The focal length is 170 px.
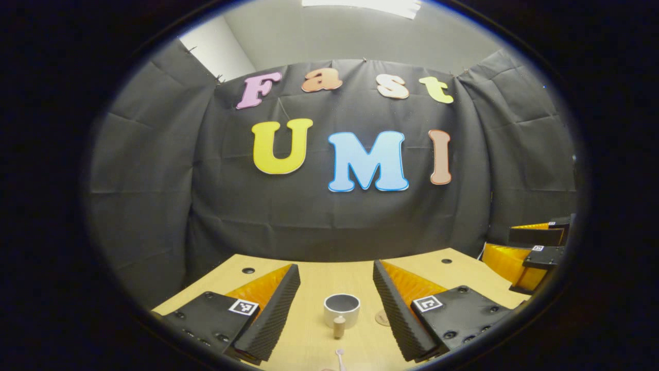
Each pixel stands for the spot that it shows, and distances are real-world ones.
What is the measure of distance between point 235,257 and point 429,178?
106.8 cm

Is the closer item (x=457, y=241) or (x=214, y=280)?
(x=214, y=280)

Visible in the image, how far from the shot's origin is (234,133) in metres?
0.76

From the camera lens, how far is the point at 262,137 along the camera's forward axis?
0.75 meters

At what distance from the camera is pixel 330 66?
0.75 meters

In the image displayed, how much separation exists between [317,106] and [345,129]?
8.29 inches

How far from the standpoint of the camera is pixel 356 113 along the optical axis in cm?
75.2

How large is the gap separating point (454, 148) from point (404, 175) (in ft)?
1.23

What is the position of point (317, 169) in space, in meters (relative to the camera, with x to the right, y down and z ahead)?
(-0.055, -0.106, 0.746)

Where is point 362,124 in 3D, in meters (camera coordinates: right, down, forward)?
(0.164, -0.370, 0.752)

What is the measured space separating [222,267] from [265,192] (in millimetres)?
458

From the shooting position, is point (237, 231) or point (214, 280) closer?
point (214, 280)

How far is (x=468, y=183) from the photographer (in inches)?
26.35

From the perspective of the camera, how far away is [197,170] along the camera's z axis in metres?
0.75

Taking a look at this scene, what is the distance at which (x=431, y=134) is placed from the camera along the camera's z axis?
671 mm

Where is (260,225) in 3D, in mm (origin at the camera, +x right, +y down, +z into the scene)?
(-346, 201, 749)

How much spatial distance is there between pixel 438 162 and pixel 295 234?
806 millimetres

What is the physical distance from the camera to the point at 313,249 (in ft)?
2.44

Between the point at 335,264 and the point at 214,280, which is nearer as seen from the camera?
the point at 214,280

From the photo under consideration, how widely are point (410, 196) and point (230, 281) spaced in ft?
2.86

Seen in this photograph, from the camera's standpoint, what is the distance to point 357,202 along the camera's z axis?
742mm
